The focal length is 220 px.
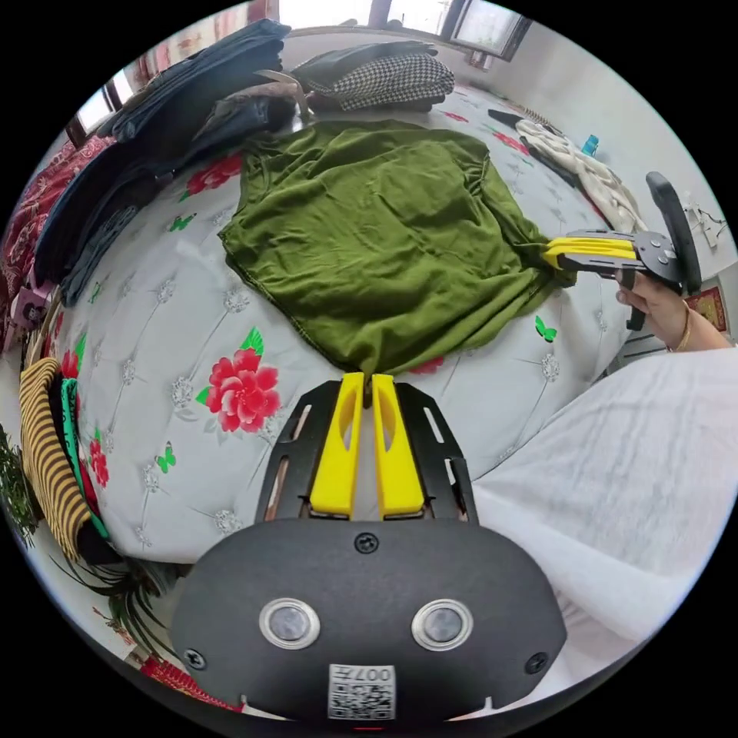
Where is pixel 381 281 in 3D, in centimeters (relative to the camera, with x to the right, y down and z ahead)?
(0.9, -9.7, 21.1)

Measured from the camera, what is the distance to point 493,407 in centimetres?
21.7

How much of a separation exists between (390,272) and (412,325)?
0.064m

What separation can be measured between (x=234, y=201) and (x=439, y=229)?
1.044ft

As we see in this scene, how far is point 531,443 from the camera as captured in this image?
20.8 centimetres

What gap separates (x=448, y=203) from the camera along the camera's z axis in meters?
0.228

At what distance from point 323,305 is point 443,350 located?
131 mm

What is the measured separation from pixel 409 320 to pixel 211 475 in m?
0.274

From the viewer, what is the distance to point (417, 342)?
0.705ft

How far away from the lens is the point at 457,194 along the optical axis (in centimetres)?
22.2

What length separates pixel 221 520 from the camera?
0.176 meters

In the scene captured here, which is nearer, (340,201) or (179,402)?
(179,402)

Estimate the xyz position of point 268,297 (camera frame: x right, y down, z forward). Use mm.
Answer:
(-112, -85, 209)

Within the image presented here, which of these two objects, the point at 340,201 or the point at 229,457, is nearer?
the point at 229,457

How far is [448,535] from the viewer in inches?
1.82

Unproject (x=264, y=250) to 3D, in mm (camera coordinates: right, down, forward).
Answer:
(-130, -151, 216)

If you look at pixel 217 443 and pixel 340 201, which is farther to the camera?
pixel 340 201

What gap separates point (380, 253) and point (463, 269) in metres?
0.103

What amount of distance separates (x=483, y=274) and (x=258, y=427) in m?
0.313

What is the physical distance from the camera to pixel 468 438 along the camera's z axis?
0.211 metres

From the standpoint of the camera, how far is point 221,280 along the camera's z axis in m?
0.217
